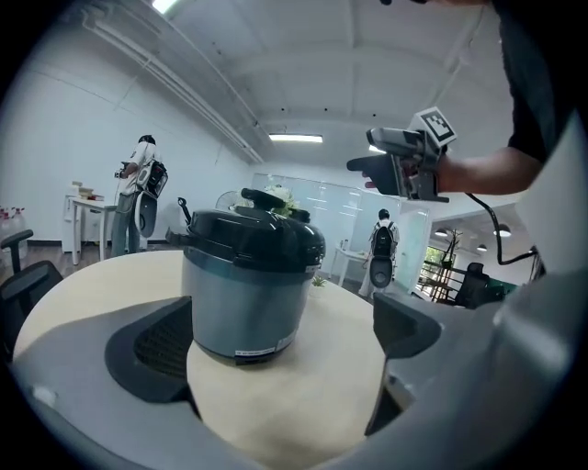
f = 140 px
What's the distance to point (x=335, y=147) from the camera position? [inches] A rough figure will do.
That's 149 in.
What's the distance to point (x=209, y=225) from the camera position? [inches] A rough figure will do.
That's 6 in.
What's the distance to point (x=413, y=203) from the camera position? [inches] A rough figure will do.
That's 128 in.
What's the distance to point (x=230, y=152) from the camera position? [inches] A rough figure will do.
That's 135 in.
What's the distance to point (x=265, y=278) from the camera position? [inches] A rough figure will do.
That's 7 in.
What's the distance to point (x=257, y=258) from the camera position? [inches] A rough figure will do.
That's 6 in.
